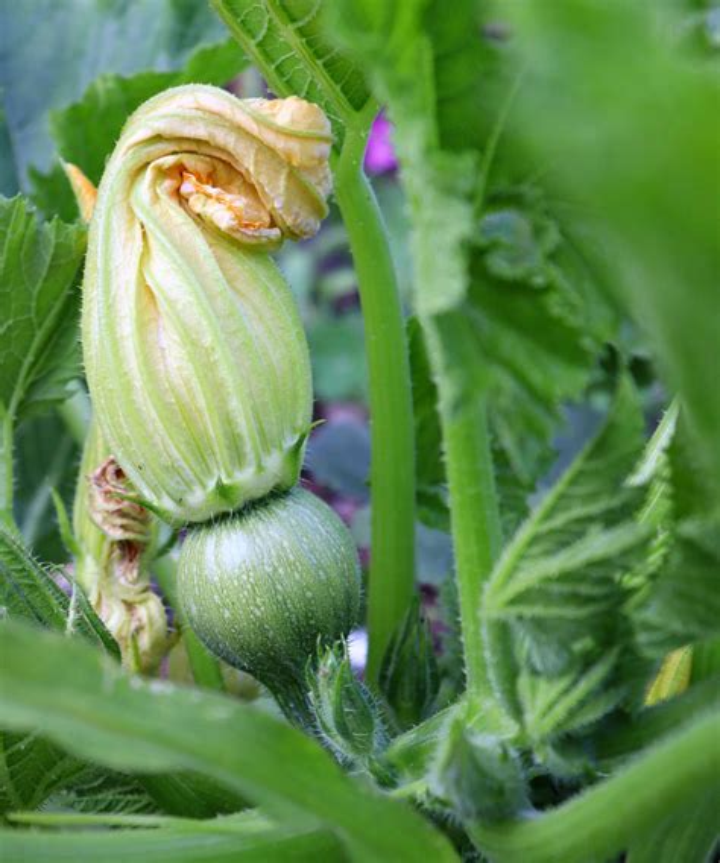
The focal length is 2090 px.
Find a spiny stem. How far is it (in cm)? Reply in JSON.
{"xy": [382, 404], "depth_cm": 57.6}
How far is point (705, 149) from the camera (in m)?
0.354
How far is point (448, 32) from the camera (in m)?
0.425
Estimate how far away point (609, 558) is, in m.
0.426
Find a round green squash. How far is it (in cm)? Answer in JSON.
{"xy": [271, 587], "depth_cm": 50.7}
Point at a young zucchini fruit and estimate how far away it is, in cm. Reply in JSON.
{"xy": [217, 368], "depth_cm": 49.9}
